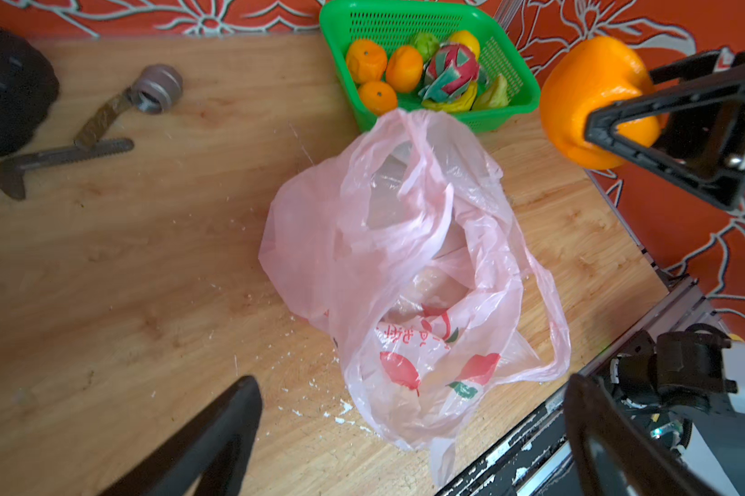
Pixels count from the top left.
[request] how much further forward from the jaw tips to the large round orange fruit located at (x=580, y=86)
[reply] 127 millimeters ahead.
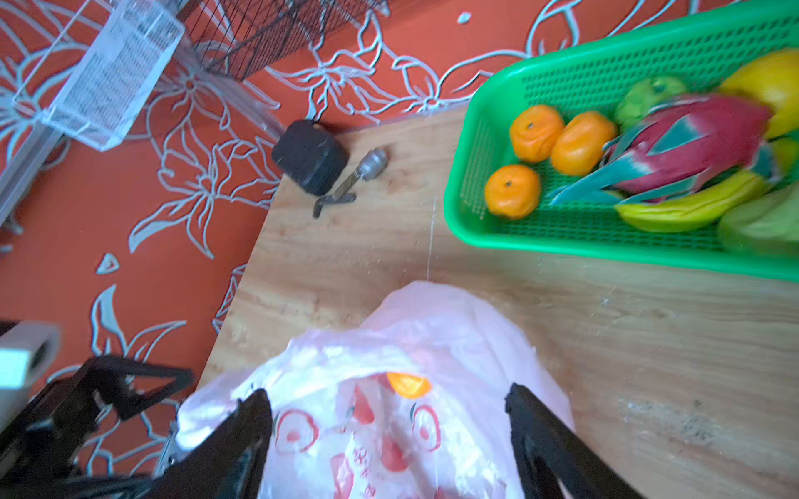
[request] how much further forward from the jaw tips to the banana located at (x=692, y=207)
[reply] 205 millimeters ahead.
